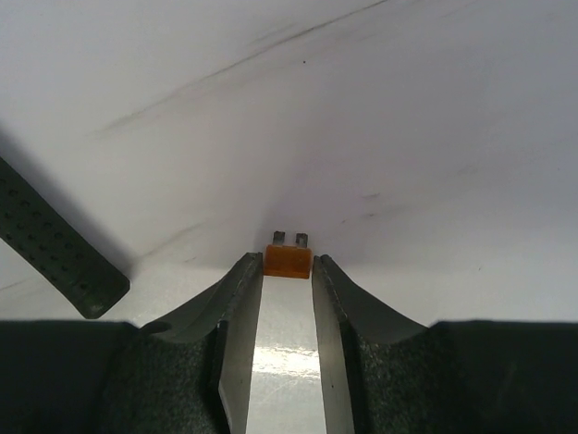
- What's the depth of the spot at column 309, row 216 in this frame?
- about 14.8cm
- Tell me how far into the scene the spot at column 102, row 31 sits, measured from the camera.
- about 13.0cm
- Is distance camera to the spot at column 403, row 118 smaller than 7cm?
- no
- For the log: distance between the spot at column 135, row 207 and the spot at column 414, row 257?
- about 11.7cm
- Can you tell how far the spot at column 196, row 34 is from the camera?
- about 13.1cm
- How long would a straight line from the spot at column 403, row 118 to the spot at column 71, row 108 be?
- about 12.6cm
- Tell me the distance between the spot at column 102, row 31 and the spot at column 309, row 216.
- about 10.2cm
